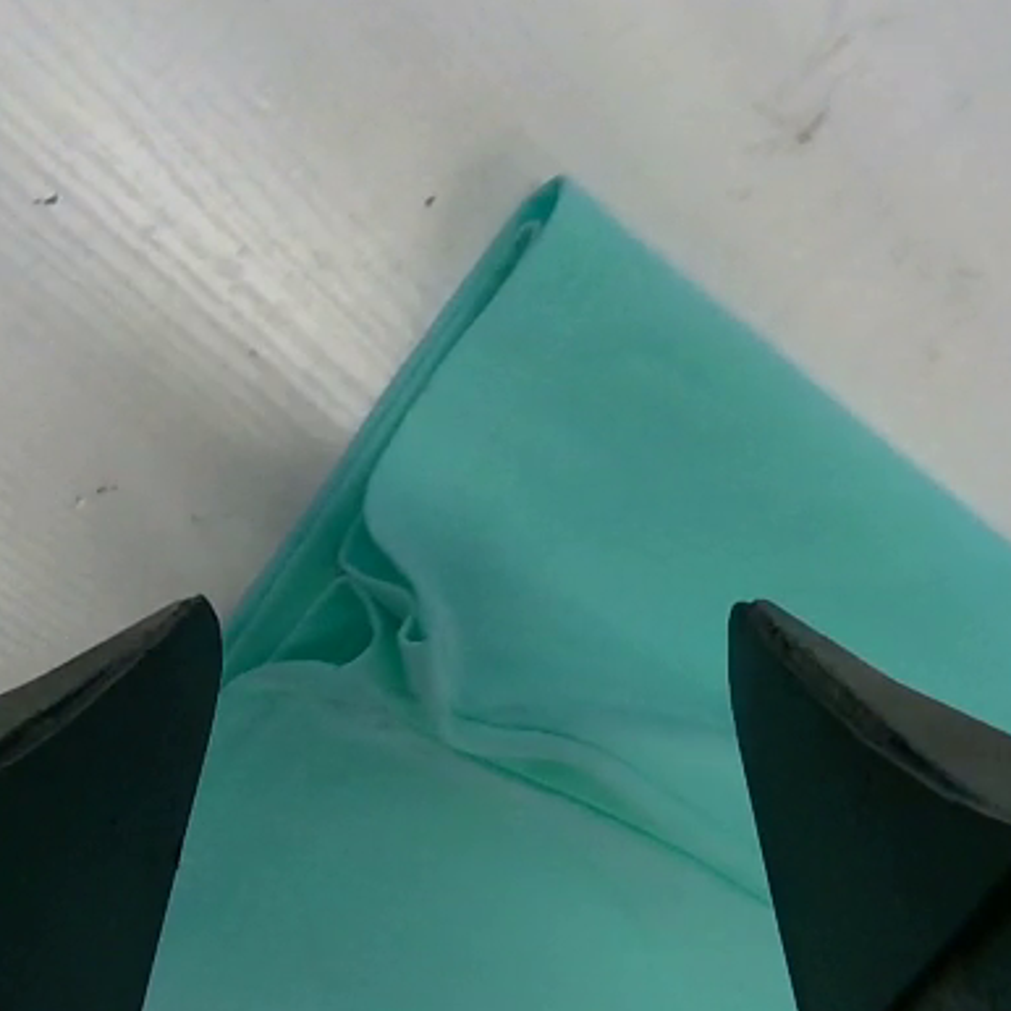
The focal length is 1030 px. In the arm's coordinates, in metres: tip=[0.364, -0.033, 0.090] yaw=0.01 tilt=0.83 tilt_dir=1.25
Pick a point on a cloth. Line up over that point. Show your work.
Cloth: at (472, 894)
Where the gripper would land: (371, 543)
Gap right in the image ≈ 0.023 m
Gap up in the image ≈ -0.084 m
Image right, in the arm's axes = (cos(yaw), sin(yaw)) = (cos(0.01), sin(0.01)) = (1.000, 0.010)
Image up, in the arm's axes = (-sin(yaw), cos(yaw)) = (-0.010, 1.000)
Move = gap right × image right + gap up × image up = 0.023 × (1.000, 0.010) + (-0.084) × (-0.010, 1.000) = (0.024, -0.084) m
Goal = tip + move = (0.364, -0.033) + (0.024, -0.084) = (0.388, -0.117) m
Length of the move = √(0.024² + (-0.084)²) = 0.087 m
Lined up before moving (within 0.02 m)? 0.087 ≥ 0.02, so no
